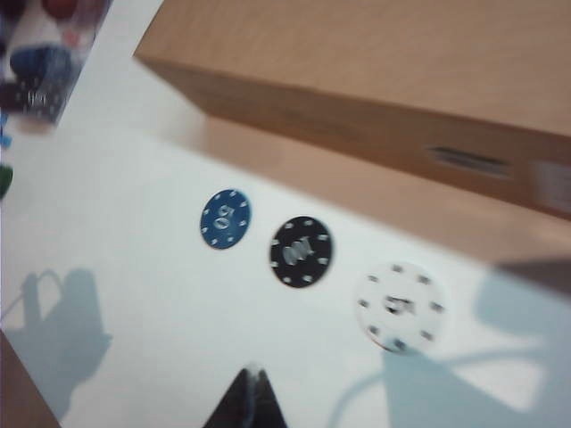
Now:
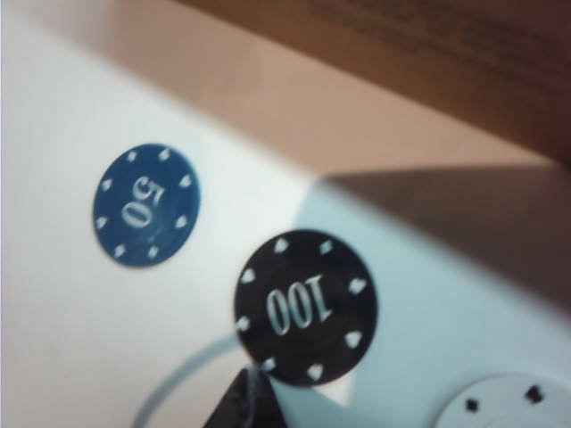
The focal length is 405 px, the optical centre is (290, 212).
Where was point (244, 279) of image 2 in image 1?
[273, 243]
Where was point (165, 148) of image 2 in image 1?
[233, 190]
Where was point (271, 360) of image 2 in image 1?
[287, 277]
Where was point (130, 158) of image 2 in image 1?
[217, 197]
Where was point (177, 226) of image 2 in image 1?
[241, 225]
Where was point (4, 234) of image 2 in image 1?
[153, 245]
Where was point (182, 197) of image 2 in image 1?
[242, 211]
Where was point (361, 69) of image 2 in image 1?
[319, 142]
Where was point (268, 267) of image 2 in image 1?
[284, 236]
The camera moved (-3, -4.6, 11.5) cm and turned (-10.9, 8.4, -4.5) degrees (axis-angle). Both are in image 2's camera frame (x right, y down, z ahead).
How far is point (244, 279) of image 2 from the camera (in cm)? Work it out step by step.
Match in image 1: (273, 243)
Lens distortion: small
Corrected for the turn = (273, 243) rotated by (10.9, -8.4, 4.5) degrees = (213, 162)
Disparity in y = 162 - 279 = -117 px
Pixels from centre = 162 - 212 = -50 px
Depth = (focal length * move down - pixels from centre * move ahead) / disparity = (405 * (-4.6) - (-50) * 11.5) / (-117) = (-1863 - (-575)) / (-117) = -1288 / (-117) = 11.0 cm
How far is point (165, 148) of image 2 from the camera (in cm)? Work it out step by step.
Match in image 1: (233, 190)
Lens distortion: small
Corrected for the turn = (233, 190) rotated by (10.9, -8.4, 4.5) degrees = (173, 102)
Disparity in y = 102 - 148 = -46 px
Pixels from centre = 102 - 212 = -110 px
Depth = (focal length * move down - pixels from centre * move ahead) / disparity = (405 * (-4.6) - (-110) * 11.5) / (-46) = (-1863 - (-1265)) / (-46) = -598 / (-46) = 13.0 cm
